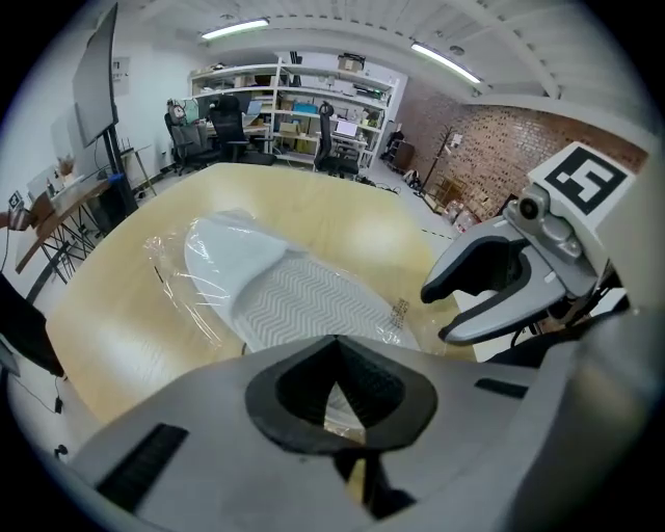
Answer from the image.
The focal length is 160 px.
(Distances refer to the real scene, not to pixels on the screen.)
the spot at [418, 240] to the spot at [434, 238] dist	214.3 cm.
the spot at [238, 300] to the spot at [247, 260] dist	4.3 cm.
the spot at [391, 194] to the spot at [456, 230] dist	253.8 cm.
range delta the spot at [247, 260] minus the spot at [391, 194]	-29.1 cm.
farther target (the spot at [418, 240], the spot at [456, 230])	The spot at [456, 230].
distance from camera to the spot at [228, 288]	12.8 cm.
